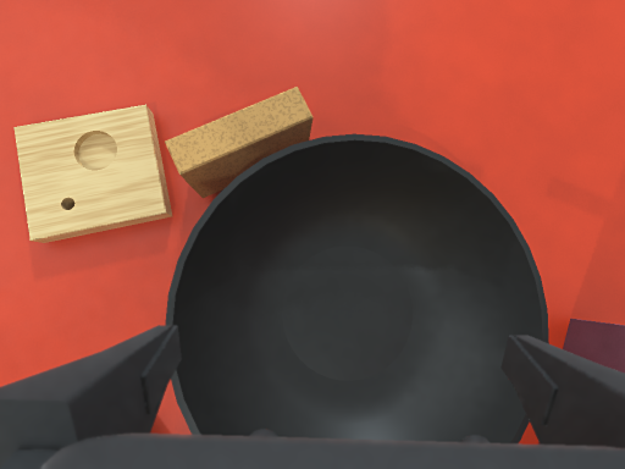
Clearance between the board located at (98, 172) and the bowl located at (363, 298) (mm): 39
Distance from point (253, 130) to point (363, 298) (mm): 105
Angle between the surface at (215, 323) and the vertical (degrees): 42
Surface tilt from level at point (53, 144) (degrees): 0
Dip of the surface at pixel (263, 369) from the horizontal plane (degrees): 35
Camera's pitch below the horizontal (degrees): 81
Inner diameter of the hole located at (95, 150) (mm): 22
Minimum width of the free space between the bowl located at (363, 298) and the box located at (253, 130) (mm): 7
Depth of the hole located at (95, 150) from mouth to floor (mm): 4
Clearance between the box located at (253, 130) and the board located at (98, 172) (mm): 14
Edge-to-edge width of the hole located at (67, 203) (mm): 7
